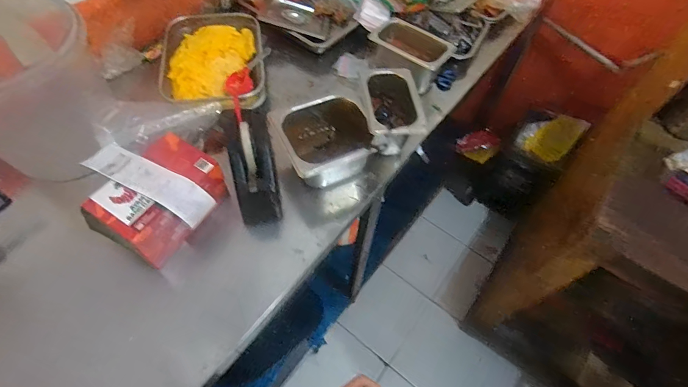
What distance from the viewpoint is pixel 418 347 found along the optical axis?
139.7cm

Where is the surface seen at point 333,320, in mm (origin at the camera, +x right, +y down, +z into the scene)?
(-37, 433, 1257)

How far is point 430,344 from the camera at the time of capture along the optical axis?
1411 mm

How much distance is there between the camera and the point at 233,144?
659 mm

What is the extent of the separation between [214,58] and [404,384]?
1.237 metres

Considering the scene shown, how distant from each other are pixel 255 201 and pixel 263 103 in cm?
26.1

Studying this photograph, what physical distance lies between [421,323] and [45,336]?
3.776 ft

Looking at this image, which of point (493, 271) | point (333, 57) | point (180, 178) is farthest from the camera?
point (493, 271)

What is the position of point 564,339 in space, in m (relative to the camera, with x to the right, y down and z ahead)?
(0.741, 0.491, 1.236)

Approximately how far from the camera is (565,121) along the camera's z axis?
133.6 centimetres

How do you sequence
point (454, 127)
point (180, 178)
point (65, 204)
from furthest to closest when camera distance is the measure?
point (454, 127) > point (65, 204) > point (180, 178)

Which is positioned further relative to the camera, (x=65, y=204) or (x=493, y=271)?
(x=493, y=271)

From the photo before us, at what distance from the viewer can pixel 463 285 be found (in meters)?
1.533

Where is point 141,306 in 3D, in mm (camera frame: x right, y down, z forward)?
(-420, 235, 763)

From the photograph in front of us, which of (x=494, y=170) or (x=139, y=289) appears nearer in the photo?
(x=139, y=289)

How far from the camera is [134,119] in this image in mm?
649

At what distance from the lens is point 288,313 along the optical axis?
1.145 metres

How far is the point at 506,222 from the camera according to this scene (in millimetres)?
1567

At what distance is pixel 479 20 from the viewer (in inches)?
37.59

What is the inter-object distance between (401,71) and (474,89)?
3.203ft

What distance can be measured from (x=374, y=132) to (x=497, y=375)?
114.6 cm

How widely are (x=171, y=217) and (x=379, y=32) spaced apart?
0.596 metres

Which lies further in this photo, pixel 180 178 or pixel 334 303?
pixel 334 303
